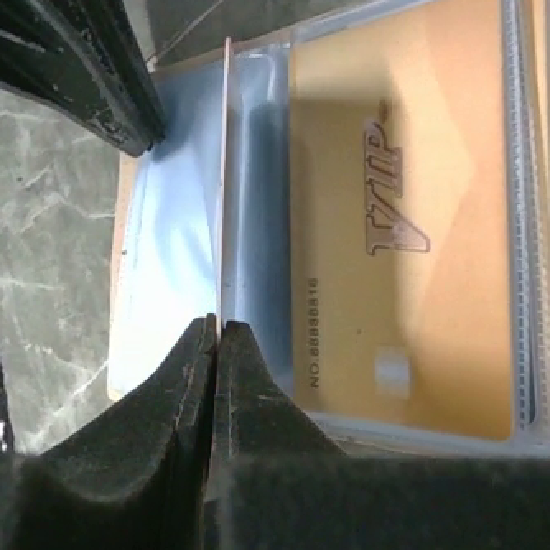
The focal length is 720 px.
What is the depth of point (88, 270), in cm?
25.4
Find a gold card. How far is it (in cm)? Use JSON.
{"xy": [400, 218], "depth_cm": 14.7}
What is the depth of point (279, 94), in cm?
17.5
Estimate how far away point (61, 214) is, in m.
0.27
